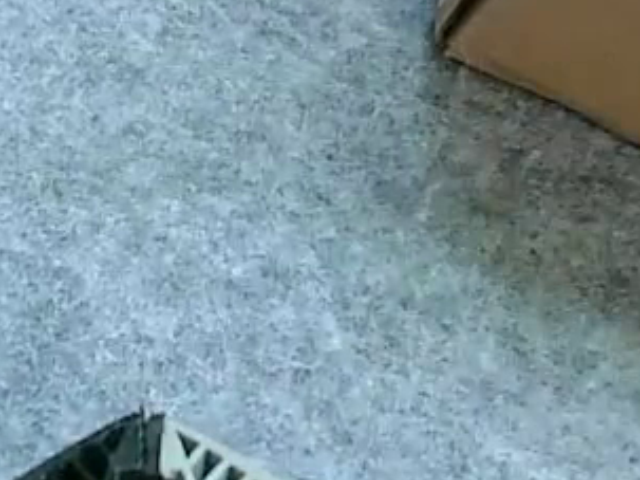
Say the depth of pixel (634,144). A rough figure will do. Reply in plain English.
Looks like 20 cm.
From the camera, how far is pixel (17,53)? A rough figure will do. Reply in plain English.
It's about 16 cm away.
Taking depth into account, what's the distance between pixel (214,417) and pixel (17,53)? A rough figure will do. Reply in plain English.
Roughly 7 cm.
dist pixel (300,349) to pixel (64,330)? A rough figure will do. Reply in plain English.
About 4 cm, straight-line.
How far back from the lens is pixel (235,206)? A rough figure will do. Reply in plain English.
Depth: 17 cm.
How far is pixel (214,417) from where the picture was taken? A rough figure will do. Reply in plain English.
It's about 15 cm away.
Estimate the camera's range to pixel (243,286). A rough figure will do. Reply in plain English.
It's about 16 cm away.
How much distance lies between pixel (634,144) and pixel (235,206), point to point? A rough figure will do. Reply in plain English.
Somewhere around 8 cm.
